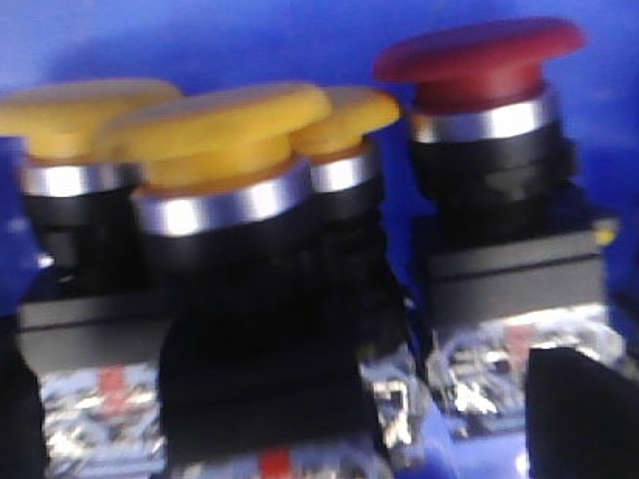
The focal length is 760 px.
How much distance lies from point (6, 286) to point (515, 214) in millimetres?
111

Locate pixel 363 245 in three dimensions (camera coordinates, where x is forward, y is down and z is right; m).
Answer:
(0.136, 0.001, 0.008)

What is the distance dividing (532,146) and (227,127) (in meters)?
0.06

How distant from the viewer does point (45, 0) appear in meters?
0.16

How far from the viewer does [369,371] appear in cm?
14.5

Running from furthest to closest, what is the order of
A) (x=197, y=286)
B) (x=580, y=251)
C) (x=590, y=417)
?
(x=580, y=251), (x=197, y=286), (x=590, y=417)

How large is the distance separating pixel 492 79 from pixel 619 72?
0.05 metres

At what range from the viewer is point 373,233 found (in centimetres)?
13.9

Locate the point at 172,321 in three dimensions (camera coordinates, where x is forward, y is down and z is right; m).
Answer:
(0.138, 0.015, -0.027)

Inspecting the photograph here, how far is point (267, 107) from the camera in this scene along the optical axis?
10.4 cm

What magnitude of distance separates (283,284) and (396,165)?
2.40 inches

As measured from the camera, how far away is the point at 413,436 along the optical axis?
5.97 inches

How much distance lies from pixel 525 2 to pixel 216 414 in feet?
0.35

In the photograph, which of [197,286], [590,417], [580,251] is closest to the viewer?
[590,417]

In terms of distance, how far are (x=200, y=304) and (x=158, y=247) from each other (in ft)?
0.04

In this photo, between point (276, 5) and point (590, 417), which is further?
point (276, 5)

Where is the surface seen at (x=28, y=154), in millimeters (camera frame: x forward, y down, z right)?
(136, -15, -53)

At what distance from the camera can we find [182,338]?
0.12 meters

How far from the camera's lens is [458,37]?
0.449 feet

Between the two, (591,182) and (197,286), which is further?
(591,182)

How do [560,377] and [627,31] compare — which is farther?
[627,31]

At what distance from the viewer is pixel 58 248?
136mm

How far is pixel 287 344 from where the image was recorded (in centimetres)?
11.8
